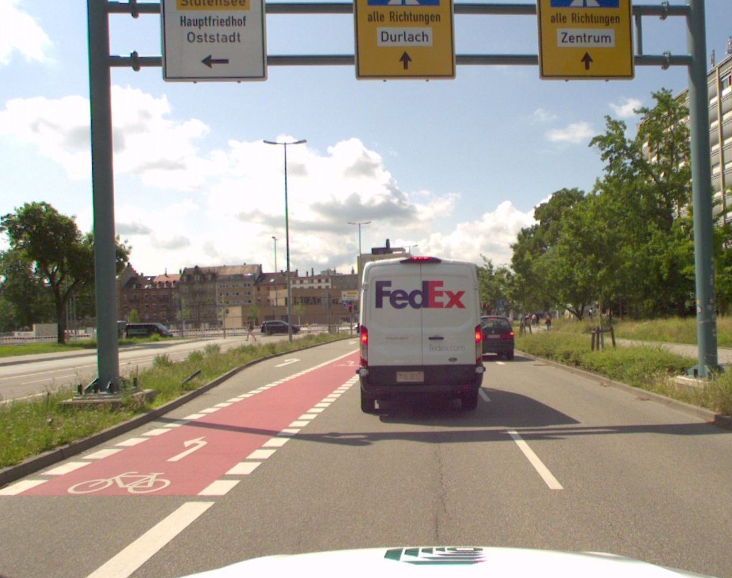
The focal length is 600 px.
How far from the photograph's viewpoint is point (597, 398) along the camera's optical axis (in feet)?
35.9

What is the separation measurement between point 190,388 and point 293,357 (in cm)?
1371

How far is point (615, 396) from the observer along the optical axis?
11.2 metres

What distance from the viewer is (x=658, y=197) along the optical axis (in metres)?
40.0

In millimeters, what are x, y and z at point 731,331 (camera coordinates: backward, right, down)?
(-21061, 13525, 1529)

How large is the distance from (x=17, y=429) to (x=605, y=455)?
6873mm

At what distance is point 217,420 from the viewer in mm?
9783

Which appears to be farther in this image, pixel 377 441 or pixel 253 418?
pixel 253 418

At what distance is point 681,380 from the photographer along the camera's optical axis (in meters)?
10.5

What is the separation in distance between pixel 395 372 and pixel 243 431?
2369 mm

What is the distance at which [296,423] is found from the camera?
9.25 meters

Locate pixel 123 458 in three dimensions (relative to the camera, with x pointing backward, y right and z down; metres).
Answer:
(-7.01, -2.69, 1.90)

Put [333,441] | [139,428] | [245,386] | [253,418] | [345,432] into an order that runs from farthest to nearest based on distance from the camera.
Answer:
[245,386] → [253,418] → [139,428] → [345,432] → [333,441]

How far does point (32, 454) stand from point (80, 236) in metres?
47.5

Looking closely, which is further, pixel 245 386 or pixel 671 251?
pixel 671 251

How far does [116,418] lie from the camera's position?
9271 mm

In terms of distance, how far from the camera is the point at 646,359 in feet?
42.2

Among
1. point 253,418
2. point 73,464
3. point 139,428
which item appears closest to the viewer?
point 73,464

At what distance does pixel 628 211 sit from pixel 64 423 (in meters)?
38.1

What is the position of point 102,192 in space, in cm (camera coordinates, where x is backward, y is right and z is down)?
(-1084, -440, -160)

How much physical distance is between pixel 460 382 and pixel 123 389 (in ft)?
18.9

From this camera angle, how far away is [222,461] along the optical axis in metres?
6.83

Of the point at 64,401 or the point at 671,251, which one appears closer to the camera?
the point at 64,401
